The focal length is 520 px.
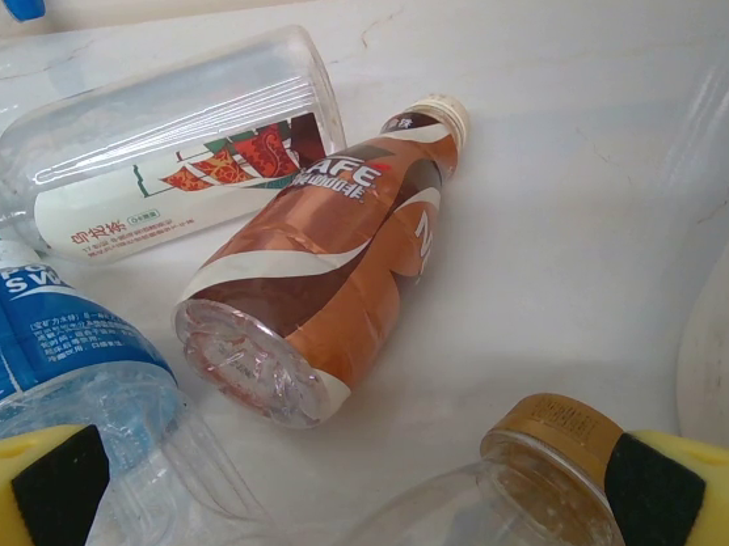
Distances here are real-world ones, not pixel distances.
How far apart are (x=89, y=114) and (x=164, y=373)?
12.4 cm

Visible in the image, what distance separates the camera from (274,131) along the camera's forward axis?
19.7 centimetres

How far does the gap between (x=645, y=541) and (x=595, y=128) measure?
22.5cm

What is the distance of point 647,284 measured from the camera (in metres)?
0.201

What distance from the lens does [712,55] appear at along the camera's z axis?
297mm

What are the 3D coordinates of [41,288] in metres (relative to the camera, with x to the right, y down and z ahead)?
(-0.094, 0.005, 0.146)

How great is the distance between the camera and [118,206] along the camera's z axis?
0.653 ft

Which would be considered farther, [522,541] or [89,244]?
[89,244]

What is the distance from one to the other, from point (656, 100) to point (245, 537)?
283mm

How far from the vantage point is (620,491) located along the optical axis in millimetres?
92

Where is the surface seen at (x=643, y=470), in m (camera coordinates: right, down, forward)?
(0.046, 0.032, 0.085)

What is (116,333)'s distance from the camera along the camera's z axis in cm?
14.8

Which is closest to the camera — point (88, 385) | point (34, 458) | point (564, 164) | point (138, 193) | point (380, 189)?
point (34, 458)

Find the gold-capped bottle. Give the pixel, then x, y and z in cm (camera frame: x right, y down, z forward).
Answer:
(547, 437), at (4.4, 4.0, 12.6)

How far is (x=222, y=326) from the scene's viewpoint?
144 millimetres

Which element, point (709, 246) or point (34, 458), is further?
point (709, 246)

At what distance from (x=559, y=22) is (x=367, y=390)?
28.4 cm

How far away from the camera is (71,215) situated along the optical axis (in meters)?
0.196
